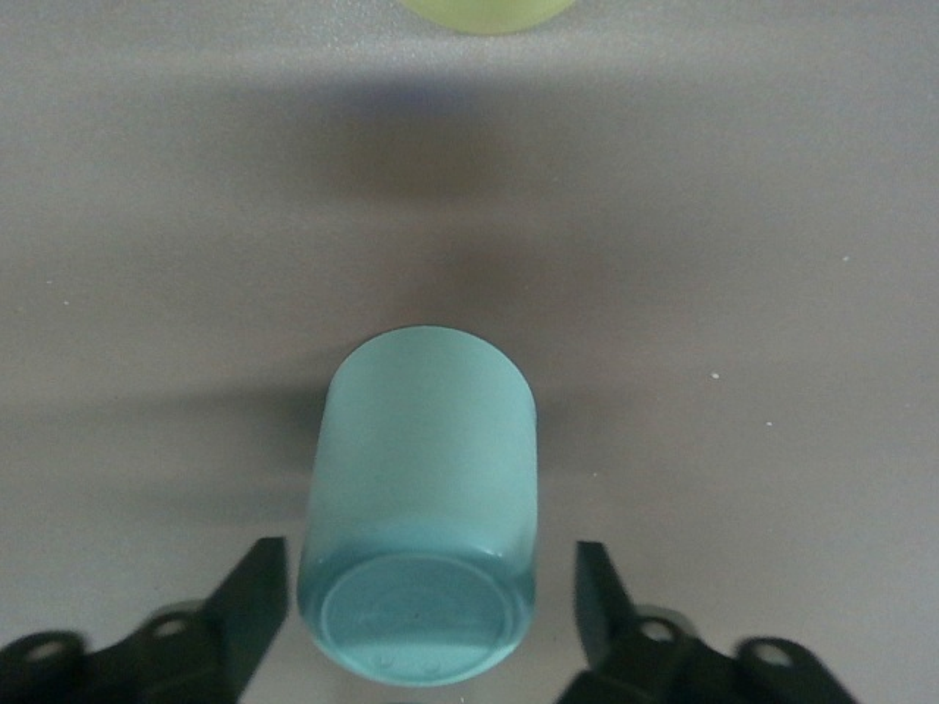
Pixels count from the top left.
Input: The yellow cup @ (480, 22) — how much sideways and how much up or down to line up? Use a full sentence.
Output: The end effector points straight at the yellow cup @ (480, 22) after shifting 0.013 meters to the right and 0.148 meters up.
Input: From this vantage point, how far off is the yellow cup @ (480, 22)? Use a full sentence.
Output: In camera coordinates, the yellow cup @ (480, 22) has a depth of 0.148 meters.
